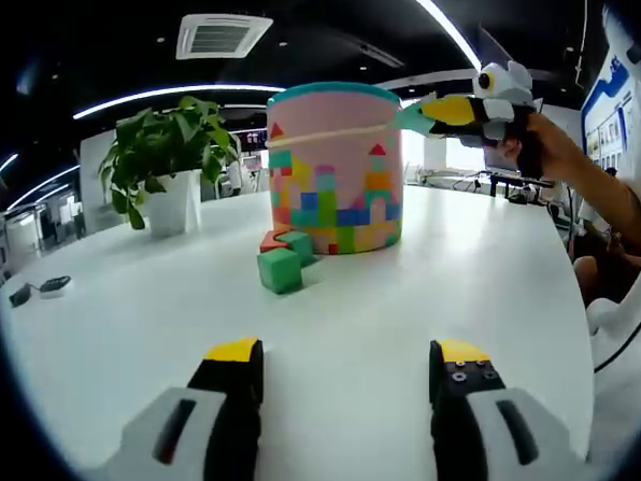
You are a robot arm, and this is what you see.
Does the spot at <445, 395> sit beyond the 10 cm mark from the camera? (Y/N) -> N
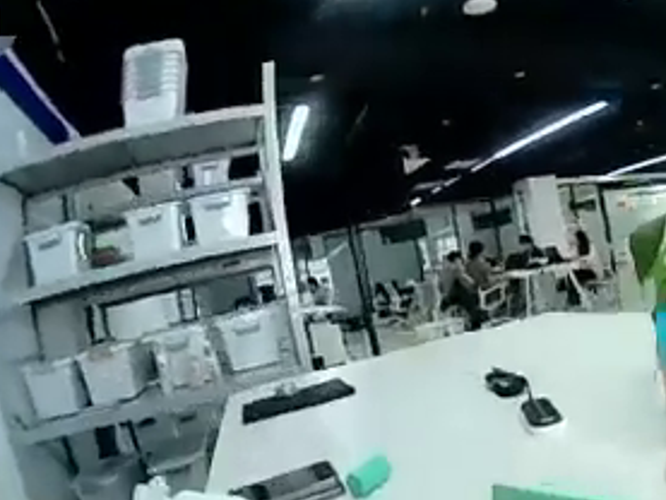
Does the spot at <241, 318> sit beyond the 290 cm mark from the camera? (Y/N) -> N
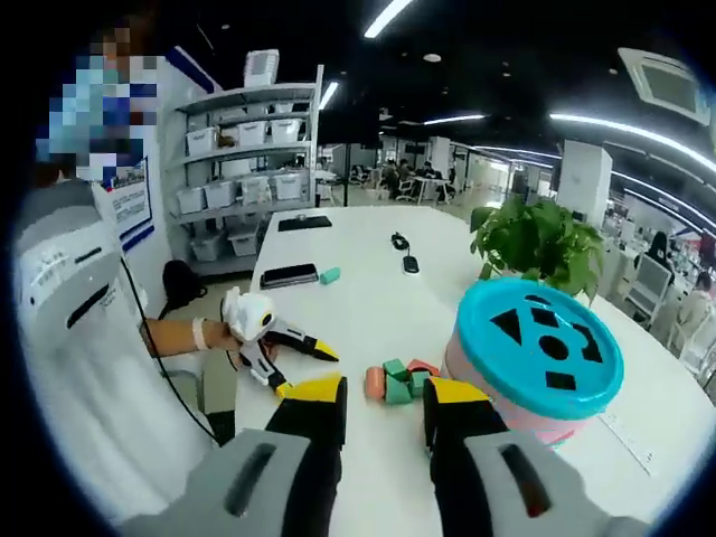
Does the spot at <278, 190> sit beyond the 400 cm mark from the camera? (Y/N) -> N
